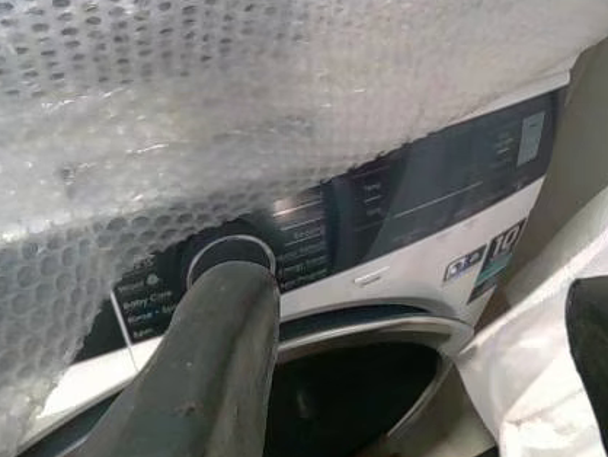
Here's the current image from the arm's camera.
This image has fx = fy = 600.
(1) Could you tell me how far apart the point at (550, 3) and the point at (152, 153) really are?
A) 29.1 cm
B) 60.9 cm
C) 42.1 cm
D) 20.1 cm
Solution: D) 20.1 cm
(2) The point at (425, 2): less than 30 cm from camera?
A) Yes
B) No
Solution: A) Yes
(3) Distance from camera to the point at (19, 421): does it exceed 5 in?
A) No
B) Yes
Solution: B) Yes
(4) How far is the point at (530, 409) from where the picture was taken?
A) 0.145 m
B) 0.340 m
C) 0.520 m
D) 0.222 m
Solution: C) 0.520 m
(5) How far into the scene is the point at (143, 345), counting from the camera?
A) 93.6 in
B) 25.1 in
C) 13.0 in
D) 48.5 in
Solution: C) 13.0 in
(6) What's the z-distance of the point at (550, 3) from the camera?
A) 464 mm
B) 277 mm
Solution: B) 277 mm
